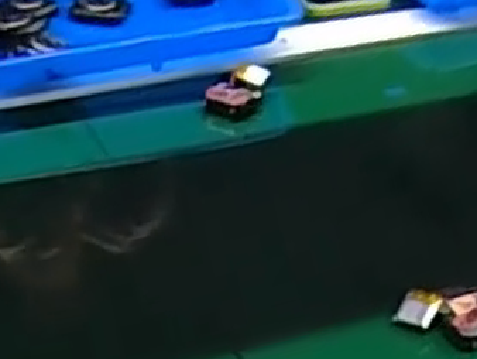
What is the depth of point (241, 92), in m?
0.734
